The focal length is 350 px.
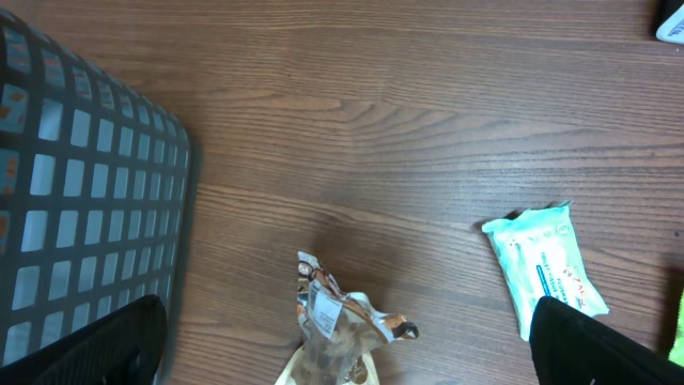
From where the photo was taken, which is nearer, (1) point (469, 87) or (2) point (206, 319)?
(1) point (469, 87)

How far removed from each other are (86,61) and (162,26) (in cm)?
23.3

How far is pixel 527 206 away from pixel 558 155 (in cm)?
6.2

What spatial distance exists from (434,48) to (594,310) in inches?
12.22

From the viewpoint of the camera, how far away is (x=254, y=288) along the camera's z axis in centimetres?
41.0

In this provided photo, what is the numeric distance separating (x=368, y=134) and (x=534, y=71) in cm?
18.9

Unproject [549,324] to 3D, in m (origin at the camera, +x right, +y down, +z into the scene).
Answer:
(0.048, 0.031, 0.080)

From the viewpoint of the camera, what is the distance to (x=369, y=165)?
0.393 m

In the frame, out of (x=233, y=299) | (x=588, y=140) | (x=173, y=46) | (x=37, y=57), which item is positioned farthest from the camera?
(x=173, y=46)

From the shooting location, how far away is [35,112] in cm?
20.5

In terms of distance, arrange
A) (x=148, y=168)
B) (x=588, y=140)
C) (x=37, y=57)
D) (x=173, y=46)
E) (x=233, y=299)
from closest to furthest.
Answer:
1. (x=37, y=57)
2. (x=148, y=168)
3. (x=588, y=140)
4. (x=233, y=299)
5. (x=173, y=46)

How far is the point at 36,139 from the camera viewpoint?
0.208 meters

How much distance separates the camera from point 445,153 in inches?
14.91

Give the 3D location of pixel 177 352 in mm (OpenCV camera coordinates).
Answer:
(-204, 195, 423)

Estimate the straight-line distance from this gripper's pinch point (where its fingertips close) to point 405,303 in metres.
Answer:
0.303

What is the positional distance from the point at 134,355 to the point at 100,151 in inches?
9.31

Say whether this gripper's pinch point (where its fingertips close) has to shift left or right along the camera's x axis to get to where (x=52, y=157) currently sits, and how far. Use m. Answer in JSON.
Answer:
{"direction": "left", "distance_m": 0.186}

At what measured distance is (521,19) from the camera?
37.3cm

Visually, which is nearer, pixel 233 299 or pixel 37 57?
pixel 37 57

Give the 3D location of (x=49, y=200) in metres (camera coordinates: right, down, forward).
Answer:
(-0.191, 0.004, 0.223)

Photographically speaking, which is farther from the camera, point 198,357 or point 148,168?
point 198,357

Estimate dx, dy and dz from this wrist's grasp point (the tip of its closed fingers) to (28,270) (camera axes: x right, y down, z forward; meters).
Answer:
(-0.197, 0.014, 0.121)

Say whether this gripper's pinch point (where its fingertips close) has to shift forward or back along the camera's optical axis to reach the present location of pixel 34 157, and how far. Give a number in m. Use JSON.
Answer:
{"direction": "forward", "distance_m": 0.113}

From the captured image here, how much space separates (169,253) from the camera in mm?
368

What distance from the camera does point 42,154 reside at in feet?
0.698

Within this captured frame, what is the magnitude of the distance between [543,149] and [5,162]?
1.422ft

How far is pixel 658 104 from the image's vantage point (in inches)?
13.55
